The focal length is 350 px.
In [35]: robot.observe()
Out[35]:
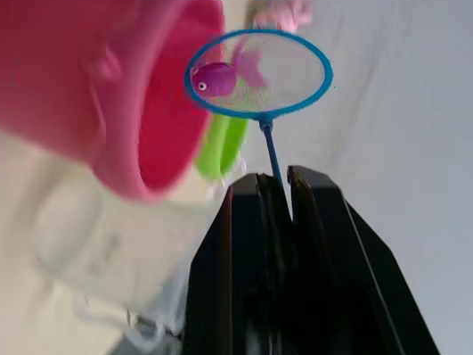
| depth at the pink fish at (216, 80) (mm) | 180 |
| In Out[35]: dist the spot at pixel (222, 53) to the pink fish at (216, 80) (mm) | 16 |
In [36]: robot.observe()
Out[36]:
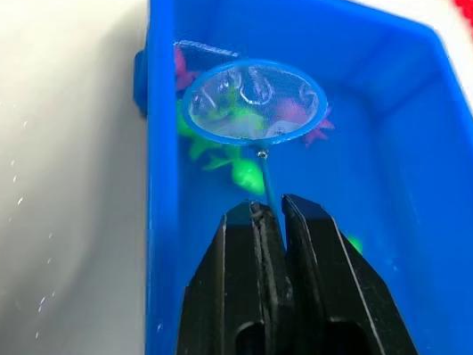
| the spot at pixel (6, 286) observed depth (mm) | 168 |
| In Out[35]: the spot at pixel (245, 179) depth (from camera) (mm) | 82 |
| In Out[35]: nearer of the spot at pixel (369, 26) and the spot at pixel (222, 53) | spot at pixel (222, 53) |
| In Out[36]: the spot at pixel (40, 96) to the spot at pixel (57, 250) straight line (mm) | 96 |
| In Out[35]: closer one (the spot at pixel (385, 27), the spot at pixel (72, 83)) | spot at pixel (72, 83) |
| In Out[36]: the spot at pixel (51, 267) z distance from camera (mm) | 178 |
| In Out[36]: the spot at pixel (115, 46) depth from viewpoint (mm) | 249 |
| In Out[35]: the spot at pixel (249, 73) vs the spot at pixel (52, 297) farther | spot at pixel (52, 297) |
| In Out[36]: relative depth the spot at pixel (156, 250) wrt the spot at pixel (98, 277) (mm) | -68 |
